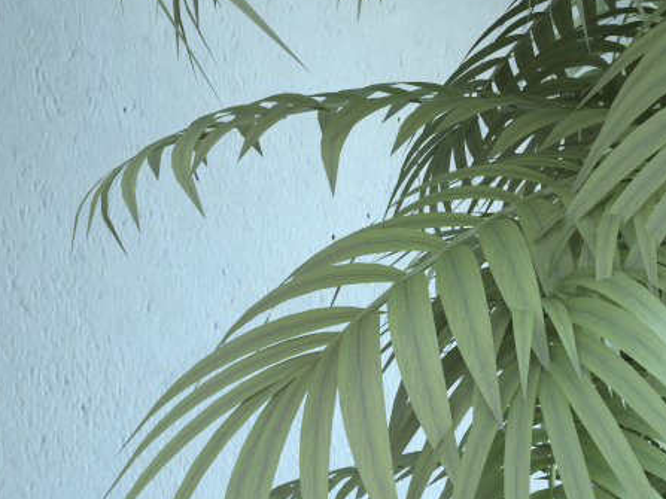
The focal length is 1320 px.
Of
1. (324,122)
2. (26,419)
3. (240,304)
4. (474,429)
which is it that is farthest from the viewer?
(240,304)

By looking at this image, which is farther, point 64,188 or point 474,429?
point 64,188

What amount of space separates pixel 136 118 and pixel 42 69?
0.44 feet

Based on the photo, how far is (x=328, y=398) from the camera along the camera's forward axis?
0.50 meters

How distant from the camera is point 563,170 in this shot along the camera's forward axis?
1002 millimetres

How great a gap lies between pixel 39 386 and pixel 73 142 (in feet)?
1.04

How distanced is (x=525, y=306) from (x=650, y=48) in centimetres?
16

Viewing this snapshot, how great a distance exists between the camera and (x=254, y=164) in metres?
1.80

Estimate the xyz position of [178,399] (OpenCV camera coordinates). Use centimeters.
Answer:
(-21, 20, 175)

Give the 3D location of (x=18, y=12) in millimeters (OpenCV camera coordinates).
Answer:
(-396, -297, 1683)

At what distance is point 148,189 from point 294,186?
0.21m

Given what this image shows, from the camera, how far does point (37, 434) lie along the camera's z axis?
1.67 metres

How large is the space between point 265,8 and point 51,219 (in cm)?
41

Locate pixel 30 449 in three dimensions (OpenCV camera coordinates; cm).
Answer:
(-39, 25, 167)

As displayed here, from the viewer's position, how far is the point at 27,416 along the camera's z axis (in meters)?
1.67

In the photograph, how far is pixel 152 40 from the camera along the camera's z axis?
1.75 meters

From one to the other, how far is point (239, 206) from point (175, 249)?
4.2 inches

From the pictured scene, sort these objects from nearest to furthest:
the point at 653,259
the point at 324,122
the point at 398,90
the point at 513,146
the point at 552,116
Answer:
the point at 653,259 → the point at 552,116 → the point at 398,90 → the point at 324,122 → the point at 513,146

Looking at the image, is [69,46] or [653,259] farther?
[69,46]

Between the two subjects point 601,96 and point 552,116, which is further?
point 601,96

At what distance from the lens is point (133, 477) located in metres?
1.72

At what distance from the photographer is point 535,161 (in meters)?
0.66

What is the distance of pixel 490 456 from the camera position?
0.56 metres
